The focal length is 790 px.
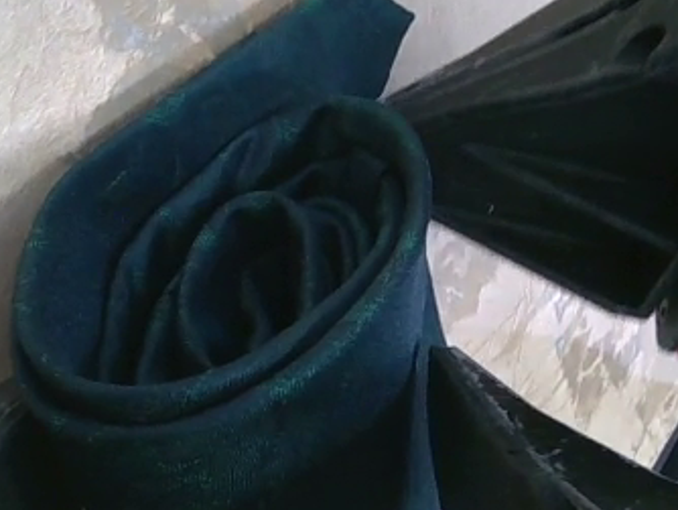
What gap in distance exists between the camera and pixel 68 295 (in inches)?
5.16

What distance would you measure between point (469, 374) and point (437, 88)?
7.1cm

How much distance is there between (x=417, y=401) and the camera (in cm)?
14.0

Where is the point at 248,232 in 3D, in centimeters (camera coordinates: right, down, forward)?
(-1.7, -0.4, 14.8)

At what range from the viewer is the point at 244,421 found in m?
0.108

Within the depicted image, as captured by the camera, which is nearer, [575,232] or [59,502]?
[59,502]

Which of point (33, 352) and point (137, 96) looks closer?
point (33, 352)

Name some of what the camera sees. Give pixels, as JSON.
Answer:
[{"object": "rolled tie", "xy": [232, 326]}]

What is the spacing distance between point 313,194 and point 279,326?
27 mm

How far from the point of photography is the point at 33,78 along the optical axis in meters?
0.137

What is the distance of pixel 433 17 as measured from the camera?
22.8 centimetres

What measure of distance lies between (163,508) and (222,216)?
5.4cm

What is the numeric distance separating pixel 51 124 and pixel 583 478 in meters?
0.106

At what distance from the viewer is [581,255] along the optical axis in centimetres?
17.8

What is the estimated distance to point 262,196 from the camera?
148 millimetres

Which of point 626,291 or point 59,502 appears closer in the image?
point 59,502

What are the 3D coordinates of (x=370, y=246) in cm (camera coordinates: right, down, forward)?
(0.5, -0.1, 13.1)

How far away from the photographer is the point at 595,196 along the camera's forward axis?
166mm
